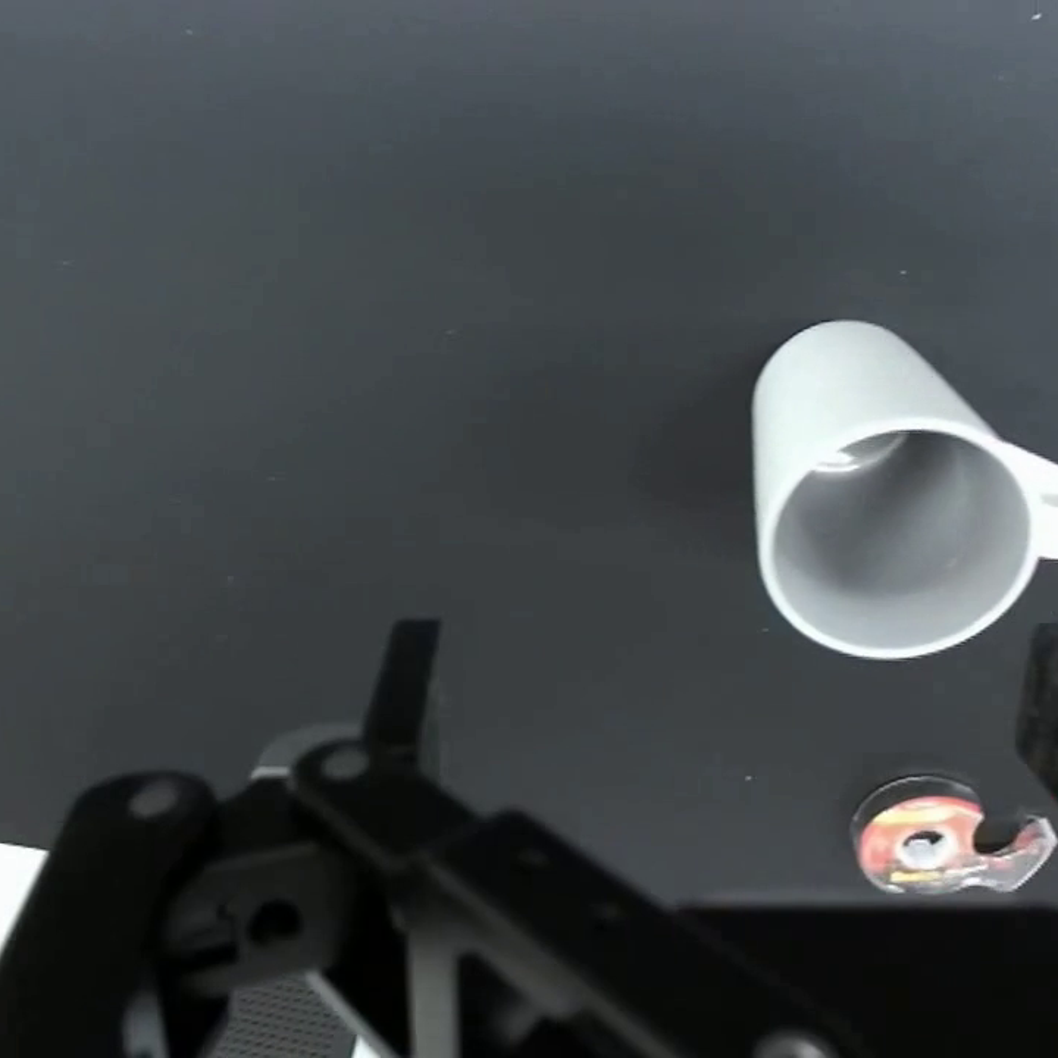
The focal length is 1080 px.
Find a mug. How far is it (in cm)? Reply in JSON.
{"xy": [916, 512], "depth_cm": 40.9}
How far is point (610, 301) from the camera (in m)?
0.443
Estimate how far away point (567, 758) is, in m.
0.562
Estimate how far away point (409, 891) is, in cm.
9.5
